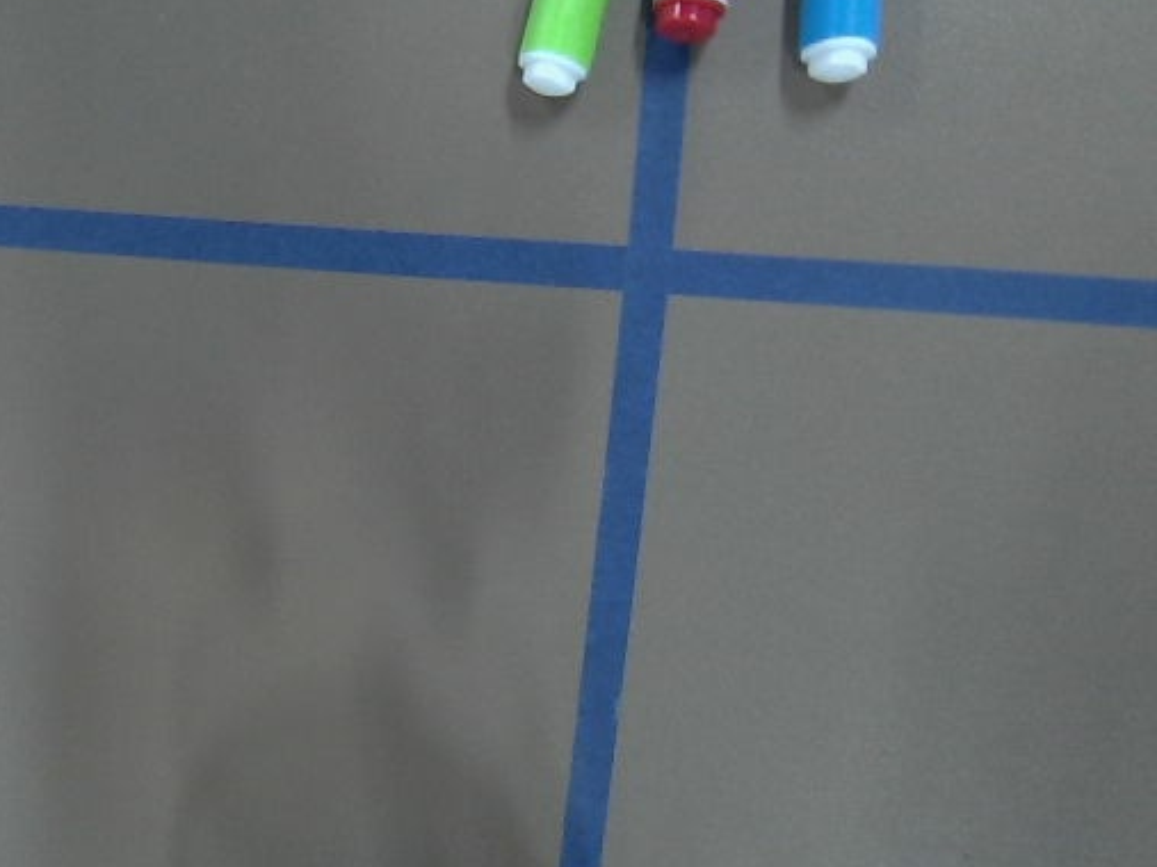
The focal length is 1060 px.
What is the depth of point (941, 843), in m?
0.246
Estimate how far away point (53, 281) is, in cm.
26.0
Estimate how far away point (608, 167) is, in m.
0.239
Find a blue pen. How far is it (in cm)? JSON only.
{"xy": [829, 55], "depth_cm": 21.9}
